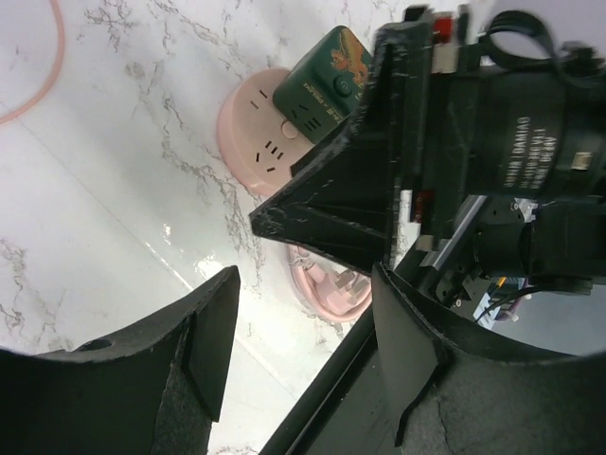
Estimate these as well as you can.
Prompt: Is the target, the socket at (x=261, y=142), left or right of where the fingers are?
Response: left

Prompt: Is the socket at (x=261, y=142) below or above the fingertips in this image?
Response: above

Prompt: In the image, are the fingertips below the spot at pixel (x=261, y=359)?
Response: no

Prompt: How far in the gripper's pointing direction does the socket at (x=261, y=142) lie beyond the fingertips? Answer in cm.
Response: 15.1

